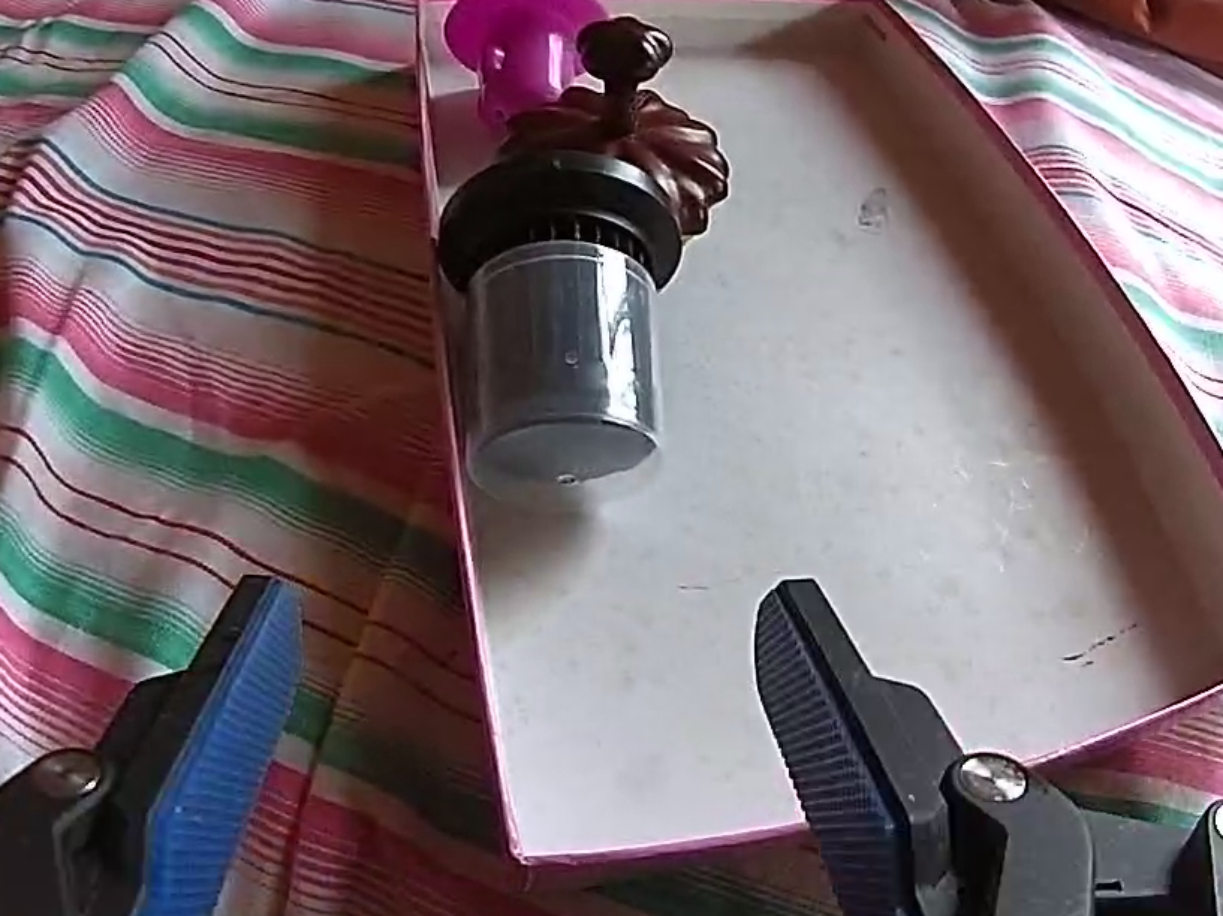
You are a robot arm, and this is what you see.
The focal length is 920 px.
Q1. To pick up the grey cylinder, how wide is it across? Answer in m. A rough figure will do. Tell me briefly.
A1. That'd be about 0.04 m.

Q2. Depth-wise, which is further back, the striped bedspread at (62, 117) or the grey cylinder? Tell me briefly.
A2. My answer is the striped bedspread.

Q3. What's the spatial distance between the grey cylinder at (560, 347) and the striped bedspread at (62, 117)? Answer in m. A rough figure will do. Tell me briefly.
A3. Roughly 0.21 m.

